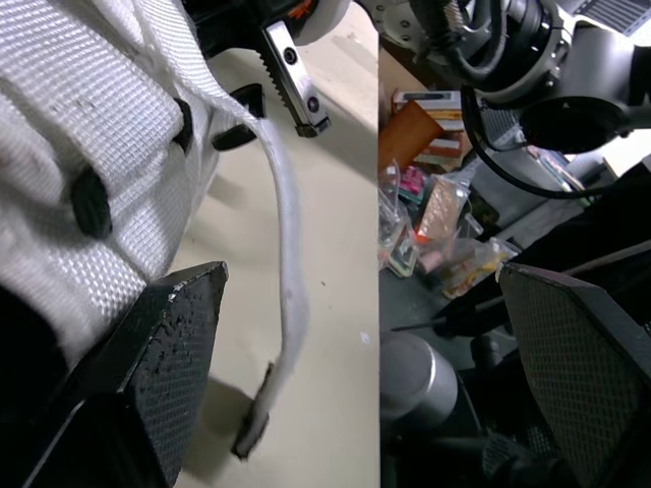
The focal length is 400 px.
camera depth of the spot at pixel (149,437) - 61 mm.
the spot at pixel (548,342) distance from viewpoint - 79 mm.
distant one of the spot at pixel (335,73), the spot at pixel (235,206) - The spot at pixel (335,73).
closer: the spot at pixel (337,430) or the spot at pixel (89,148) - The spot at pixel (89,148).
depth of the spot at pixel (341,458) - 140 mm.
